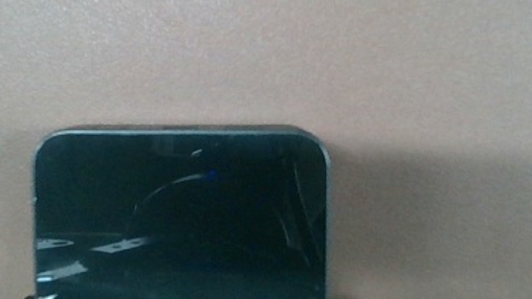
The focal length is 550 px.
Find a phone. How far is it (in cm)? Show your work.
Pixel: (180, 238)
Endpoints: (37, 289), (325, 289)
Apparent size = 325 − 37 = 288 px
Physical size ≈ 7.0 cm
Distance = focal length × physical size ÷ apparent size = 550 × 7.0 ÷ 288 = 13.4 cm
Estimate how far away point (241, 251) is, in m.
0.134
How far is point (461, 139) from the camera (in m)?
0.154
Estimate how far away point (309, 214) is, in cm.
13.4
